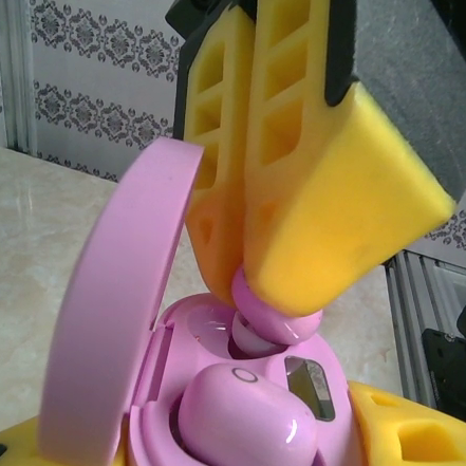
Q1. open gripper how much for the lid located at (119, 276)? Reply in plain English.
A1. Something like 1.2cm.

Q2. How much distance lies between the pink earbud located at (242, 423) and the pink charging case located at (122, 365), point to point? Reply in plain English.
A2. Somewhere around 1.9cm.

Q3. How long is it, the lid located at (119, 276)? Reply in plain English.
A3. close to 5.3cm

